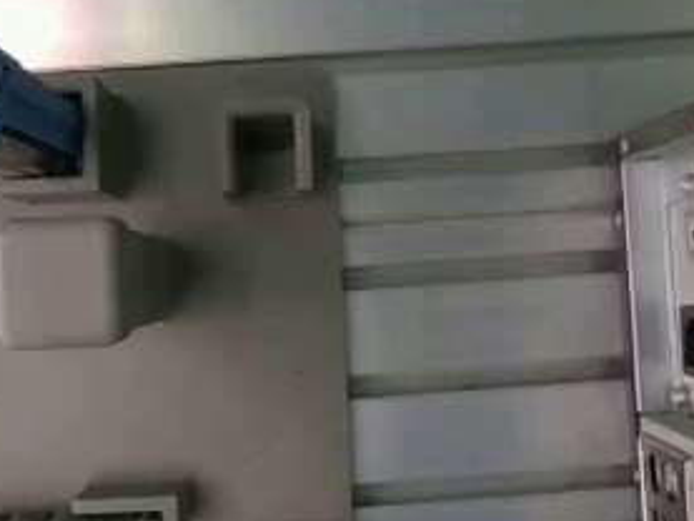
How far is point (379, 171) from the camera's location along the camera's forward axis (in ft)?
1.21

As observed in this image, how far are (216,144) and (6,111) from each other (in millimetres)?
122

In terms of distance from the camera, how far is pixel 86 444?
358 mm

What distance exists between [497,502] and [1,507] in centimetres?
18.0

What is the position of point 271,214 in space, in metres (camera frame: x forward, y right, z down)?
(0.361, -0.028, -0.017)

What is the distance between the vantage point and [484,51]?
36.9 cm

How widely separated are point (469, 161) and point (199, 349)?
121 millimetres

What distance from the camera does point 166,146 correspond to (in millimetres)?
359

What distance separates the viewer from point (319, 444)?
362 millimetres

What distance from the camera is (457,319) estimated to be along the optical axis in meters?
0.37

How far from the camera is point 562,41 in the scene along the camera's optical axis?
1.213 feet

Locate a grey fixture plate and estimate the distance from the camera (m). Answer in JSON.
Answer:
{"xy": [199, 412], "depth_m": 0.360}

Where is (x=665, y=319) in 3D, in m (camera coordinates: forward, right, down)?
(0.361, 0.115, 0.021)

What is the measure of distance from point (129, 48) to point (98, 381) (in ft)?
0.40

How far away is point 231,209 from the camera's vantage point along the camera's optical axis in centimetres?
36.0
